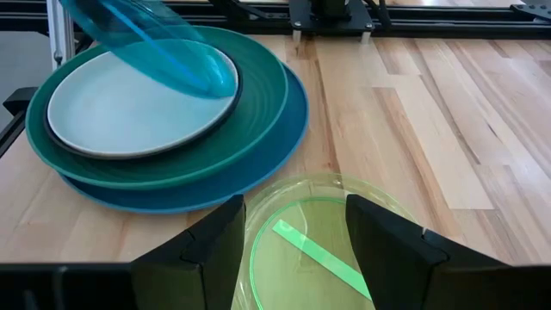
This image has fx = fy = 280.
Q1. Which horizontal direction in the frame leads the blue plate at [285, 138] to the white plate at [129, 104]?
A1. Left.

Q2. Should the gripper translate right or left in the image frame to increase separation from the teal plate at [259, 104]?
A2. Right.

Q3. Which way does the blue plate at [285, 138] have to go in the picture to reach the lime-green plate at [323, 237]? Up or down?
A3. Down.

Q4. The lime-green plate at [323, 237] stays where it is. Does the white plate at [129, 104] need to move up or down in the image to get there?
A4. Down.

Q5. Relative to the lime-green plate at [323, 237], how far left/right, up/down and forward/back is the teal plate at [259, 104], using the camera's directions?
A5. Left by 55 millimeters, up by 118 millimeters and forward by 58 millimeters.

